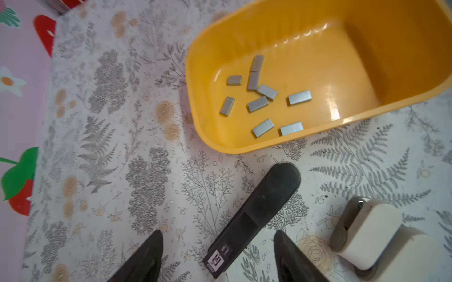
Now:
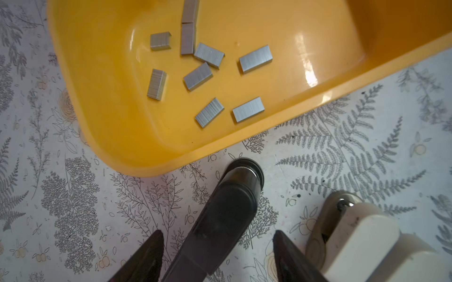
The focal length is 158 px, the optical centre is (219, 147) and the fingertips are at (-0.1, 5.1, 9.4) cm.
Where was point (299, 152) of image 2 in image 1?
[328, 164]
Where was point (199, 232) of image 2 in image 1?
[259, 193]
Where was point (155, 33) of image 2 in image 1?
[232, 75]
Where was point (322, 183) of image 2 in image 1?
[345, 189]
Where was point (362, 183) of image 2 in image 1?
[378, 193]
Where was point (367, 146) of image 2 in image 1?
[382, 165]
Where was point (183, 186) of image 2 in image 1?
[236, 178]
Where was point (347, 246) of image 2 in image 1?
[363, 227]
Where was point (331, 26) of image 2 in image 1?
[354, 83]
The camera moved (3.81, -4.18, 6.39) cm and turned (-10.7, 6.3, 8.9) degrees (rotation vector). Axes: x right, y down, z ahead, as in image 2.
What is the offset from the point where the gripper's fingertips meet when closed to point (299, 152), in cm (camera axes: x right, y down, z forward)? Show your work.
Same point in image 1: (328, 164)
Lens distortion: small
Without the rotation = (328, 164) rotated by (10.7, -6.3, -8.9) degrees = (304, 120)
Parallax in y = 120 - 152 = -32 px
Pixels from centre = 120 - 147 = -27 px
Depth = (focal length × move down - pixels from centre × move ahead) / parallax = (158 × (-4.18) - (-27) × 6.39) / (-32) = (-660.44 - (-172.53)) / (-32) = -487.91 / (-32) = 15.2 cm
Right of the camera = (x - centre x) × depth / focal length = (299 - 219) × 15.2 / 158 = 7.7 cm
Down from the camera = (y - centre y) × depth / focal length = (152 - 147) × 15.2 / 158 = 0.5 cm
From the fingertips = (right, down, depth) - fingertips = (7.7, 0.5, 15.2) - (-0.1, 5.1, 9.4) = (7.8, -4.6, 5.8) cm
Between the fingers? no
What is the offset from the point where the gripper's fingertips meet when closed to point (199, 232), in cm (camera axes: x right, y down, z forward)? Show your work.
Same point in image 1: (259, 193)
Lens distortion: small
Without the rotation = (259, 193) rotated by (10.7, -6.3, -8.9) degrees = (244, 157)
Parallax in y = 157 - 232 = -75 px
Pixels from centre = 157 - 147 = 10 px
Depth = (focal length × move down - pixels from centre × move ahead) / parallax = (158 × (-4.18) - 10 × 6.39) / (-75) = (-660.44 - 63.9) / (-75) = -724.34 / (-75) = 9.7 cm
Right of the camera ≈ -1.2 cm
Down from the camera ≈ 4.8 cm
From the fingertips = (right, down, depth) - fingertips = (-1.2, 4.8, 9.7) - (-0.1, 5.1, 9.4) = (-1.1, -0.3, 0.3) cm
Between the fingers? yes
